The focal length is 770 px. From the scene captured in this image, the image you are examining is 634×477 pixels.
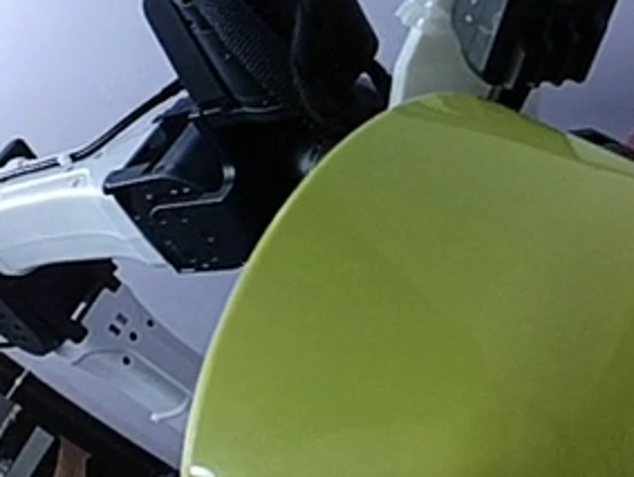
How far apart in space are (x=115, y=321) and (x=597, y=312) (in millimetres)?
486

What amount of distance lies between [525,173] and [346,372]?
0.120 feet

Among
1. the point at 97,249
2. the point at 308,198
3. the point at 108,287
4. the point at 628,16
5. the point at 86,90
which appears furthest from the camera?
the point at 86,90

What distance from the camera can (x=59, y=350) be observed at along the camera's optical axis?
527 millimetres

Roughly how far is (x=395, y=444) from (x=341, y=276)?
2.0 centimetres

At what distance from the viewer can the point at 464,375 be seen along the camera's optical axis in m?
0.082

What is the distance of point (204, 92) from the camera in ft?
0.949

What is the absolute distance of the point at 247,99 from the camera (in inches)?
10.72

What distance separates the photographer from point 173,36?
27.7 centimetres

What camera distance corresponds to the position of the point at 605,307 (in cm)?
8.6

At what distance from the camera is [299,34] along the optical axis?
9.61 inches

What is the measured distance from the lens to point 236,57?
0.256m

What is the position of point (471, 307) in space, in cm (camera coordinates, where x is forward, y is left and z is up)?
(8.6, -1.7, -0.8)

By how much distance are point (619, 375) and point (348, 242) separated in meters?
0.036

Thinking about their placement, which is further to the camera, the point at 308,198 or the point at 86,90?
the point at 86,90

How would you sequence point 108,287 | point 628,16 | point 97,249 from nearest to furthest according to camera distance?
point 97,249, point 108,287, point 628,16

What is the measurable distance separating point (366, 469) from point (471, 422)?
0.013 metres

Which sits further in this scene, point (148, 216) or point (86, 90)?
point (86, 90)

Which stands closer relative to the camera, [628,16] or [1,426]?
[628,16]

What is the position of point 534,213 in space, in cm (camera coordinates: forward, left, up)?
(9.4, -2.7, 0.3)

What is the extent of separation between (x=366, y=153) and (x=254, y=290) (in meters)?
0.024

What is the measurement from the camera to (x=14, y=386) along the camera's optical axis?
32.59 inches

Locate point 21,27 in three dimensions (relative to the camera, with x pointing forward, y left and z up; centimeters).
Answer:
(70.5, 29.7, 19.8)
